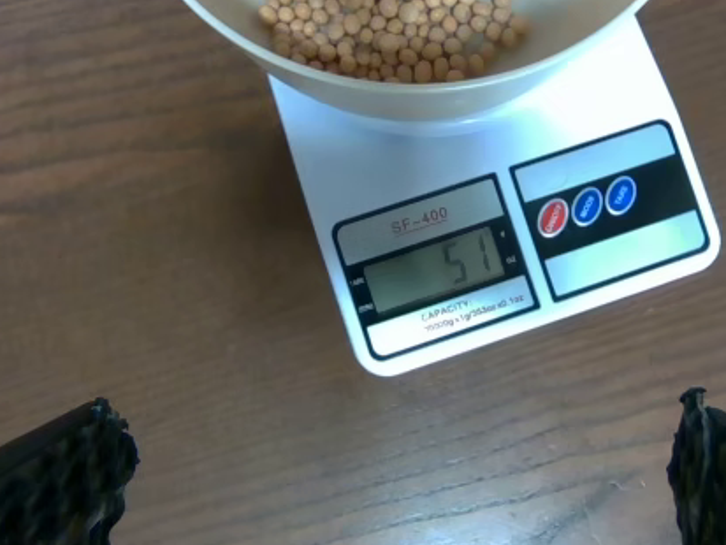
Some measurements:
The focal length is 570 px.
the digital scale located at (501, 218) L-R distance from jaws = Right: 3.9cm
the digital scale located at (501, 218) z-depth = 22.2cm
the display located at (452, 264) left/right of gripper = Right
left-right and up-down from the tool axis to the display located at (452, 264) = Right: 2.0cm and down: 3.4cm
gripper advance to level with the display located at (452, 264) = 12.3cm
